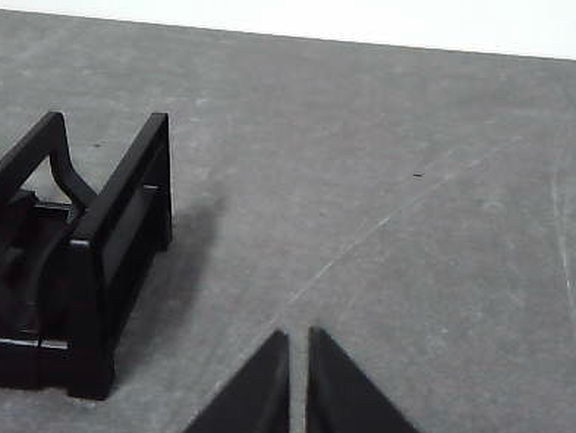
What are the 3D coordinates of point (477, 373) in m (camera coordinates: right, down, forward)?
(0.087, 0.072, 0.306)

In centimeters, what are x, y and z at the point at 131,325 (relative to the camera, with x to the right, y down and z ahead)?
(-7.4, 5.1, 31.7)

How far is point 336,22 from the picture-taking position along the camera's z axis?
2.297 ft

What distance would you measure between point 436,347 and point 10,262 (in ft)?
0.694

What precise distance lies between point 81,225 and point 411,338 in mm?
166

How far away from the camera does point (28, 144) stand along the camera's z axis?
0.305 meters

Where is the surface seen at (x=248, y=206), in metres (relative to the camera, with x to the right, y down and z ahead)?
(-0.025, -0.007, 0.415)

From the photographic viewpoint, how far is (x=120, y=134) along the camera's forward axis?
48.7 centimetres

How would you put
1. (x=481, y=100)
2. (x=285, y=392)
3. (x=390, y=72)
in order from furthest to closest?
(x=390, y=72), (x=481, y=100), (x=285, y=392)

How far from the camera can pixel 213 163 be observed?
1.506 ft

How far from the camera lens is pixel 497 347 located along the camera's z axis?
32.2 centimetres

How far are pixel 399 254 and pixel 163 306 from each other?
138 millimetres

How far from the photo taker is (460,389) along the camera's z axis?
29.7 centimetres

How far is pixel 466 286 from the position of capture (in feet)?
1.183

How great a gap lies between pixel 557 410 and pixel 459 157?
239 mm

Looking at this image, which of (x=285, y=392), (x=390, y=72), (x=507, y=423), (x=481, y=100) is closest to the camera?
(x=285, y=392)

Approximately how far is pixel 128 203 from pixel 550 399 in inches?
8.04

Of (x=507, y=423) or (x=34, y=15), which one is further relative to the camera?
(x=34, y=15)

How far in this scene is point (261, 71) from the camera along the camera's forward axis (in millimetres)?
619

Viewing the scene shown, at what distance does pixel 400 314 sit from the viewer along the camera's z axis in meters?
0.336

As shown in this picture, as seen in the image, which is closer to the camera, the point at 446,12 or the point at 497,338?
the point at 497,338

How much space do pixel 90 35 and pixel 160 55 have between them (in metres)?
0.088

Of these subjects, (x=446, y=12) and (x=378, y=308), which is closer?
(x=378, y=308)
